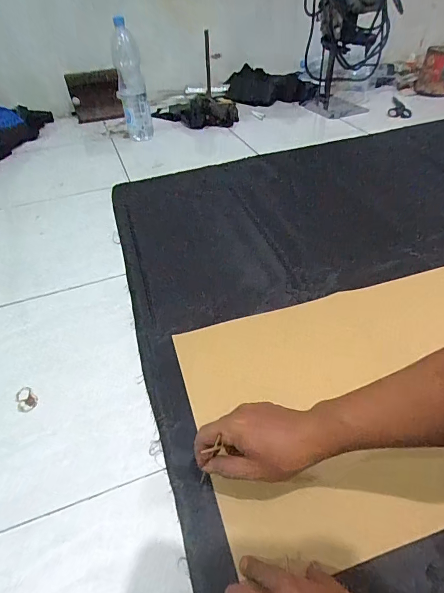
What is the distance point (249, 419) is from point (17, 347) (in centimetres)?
42.7

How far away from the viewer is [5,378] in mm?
559

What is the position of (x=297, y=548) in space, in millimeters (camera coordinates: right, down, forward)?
(78, 259, 382)

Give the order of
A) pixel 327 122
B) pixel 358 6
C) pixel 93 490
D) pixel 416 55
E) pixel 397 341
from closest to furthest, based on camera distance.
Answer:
1. pixel 93 490
2. pixel 397 341
3. pixel 358 6
4. pixel 327 122
5. pixel 416 55

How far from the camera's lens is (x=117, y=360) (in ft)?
1.879

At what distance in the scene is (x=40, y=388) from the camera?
1.772ft

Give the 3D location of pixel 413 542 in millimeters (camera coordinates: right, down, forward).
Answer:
(195, 250, 378)

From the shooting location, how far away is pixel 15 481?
442mm

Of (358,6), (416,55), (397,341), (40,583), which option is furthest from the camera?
(416,55)

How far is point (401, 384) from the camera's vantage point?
323 mm

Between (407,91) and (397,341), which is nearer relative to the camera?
(397,341)

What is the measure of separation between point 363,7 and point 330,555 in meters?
1.368

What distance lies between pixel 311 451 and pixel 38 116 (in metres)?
1.478

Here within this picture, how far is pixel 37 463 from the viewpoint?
457mm

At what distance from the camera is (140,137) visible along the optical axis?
1.216 m

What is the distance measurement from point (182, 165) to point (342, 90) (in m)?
0.726

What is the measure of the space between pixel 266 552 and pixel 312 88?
159.3 cm

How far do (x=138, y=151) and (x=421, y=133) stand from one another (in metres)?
0.918

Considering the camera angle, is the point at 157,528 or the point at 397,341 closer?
the point at 157,528

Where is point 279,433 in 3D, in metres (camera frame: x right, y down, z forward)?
(0.055, 0.131, 0.354)

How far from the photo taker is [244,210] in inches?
34.25

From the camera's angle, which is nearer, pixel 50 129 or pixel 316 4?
pixel 316 4

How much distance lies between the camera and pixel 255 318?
0.621 metres
